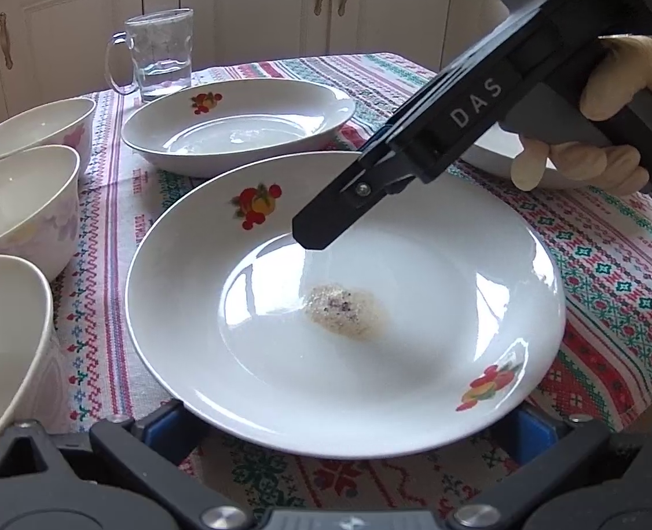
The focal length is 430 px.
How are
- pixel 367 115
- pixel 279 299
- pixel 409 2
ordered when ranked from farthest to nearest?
pixel 409 2
pixel 367 115
pixel 279 299

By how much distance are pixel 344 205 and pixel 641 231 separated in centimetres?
24.9

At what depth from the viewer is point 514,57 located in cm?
12.7

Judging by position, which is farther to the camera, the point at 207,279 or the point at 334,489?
the point at 207,279

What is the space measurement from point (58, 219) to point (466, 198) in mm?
209

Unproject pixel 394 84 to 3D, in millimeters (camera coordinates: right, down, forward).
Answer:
(80, -222, 491)

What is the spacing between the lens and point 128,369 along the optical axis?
0.17 meters

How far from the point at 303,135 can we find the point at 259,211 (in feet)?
0.48

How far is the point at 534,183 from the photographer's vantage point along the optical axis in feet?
0.62

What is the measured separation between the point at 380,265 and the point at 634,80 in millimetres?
153

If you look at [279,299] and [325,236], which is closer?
[325,236]

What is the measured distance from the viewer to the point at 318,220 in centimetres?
16.5

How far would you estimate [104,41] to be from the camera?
81.7 cm

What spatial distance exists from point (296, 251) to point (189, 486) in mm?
156

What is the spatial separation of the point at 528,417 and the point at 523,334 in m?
0.05

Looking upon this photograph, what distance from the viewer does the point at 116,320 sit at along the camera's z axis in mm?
191

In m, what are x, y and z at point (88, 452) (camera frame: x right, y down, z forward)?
(-0.055, 0.042, 0.082)

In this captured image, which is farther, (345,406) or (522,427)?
(345,406)

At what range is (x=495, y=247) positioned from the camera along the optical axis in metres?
0.19

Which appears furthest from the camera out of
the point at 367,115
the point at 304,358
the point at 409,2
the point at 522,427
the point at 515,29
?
the point at 409,2

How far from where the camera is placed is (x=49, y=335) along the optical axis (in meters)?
0.12

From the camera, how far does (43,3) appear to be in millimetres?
682

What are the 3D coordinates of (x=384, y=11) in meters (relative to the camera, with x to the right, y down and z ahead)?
(0.149, -0.700, 1.037)
